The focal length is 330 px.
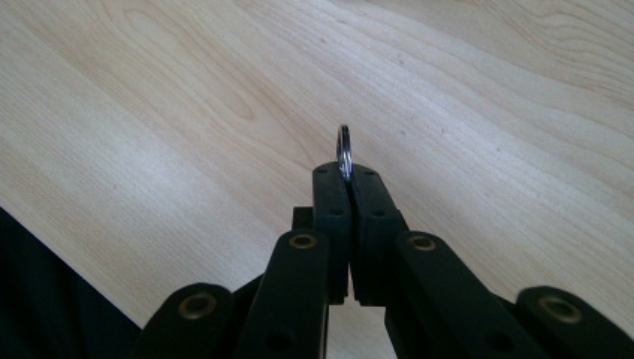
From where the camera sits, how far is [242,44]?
0.192 m

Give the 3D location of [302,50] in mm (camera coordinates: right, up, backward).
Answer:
(-8, 76, -190)

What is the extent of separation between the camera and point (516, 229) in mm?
180

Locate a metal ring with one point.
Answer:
[344,153]

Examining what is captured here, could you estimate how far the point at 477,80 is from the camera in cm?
18.5

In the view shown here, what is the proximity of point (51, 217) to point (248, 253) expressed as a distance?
0.119 metres

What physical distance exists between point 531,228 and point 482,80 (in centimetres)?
8.8

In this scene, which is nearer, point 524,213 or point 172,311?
point 172,311

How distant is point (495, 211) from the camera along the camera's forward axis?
181 millimetres

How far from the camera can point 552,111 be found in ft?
0.599

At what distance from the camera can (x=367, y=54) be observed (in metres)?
0.188

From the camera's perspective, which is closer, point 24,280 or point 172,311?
point 172,311

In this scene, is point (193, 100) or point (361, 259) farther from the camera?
point (193, 100)

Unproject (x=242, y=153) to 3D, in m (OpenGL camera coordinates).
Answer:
(-0.042, 0.015, -0.188)

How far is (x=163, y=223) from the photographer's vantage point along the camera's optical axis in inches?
7.36

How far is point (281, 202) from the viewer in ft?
0.608

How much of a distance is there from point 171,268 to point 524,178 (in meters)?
0.206

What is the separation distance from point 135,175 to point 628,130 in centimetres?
28.2
